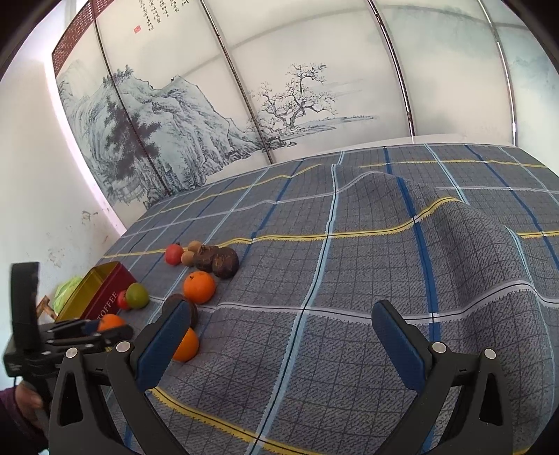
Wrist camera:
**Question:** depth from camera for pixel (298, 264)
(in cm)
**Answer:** 22.6

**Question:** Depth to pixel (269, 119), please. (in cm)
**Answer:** 63.4

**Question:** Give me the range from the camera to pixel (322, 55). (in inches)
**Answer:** 18.0

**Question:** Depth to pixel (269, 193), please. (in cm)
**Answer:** 41.4

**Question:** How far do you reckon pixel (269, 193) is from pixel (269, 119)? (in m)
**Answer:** 0.370

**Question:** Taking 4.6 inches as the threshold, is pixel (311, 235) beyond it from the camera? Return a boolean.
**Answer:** true

